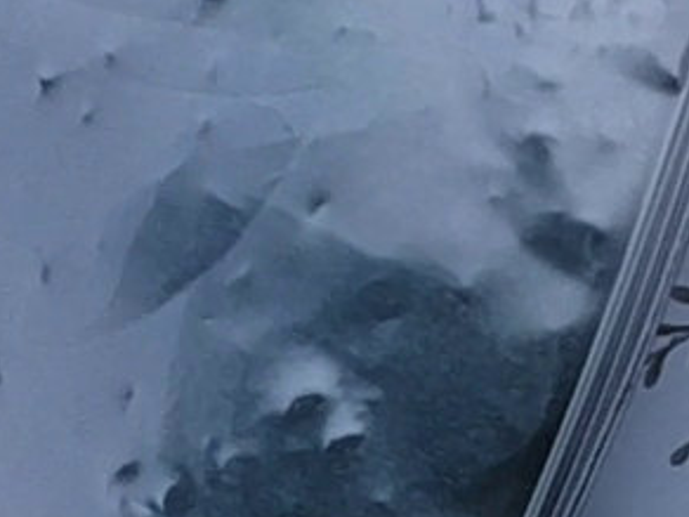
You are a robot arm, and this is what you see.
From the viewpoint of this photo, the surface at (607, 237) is 10.3 cm away.
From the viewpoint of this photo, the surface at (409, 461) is 10.5 cm away.
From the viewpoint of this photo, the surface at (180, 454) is 11.6 cm away.
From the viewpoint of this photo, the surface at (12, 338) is 12.9 cm away.
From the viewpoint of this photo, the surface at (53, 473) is 12.2 cm away.
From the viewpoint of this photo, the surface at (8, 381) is 12.8 cm away.
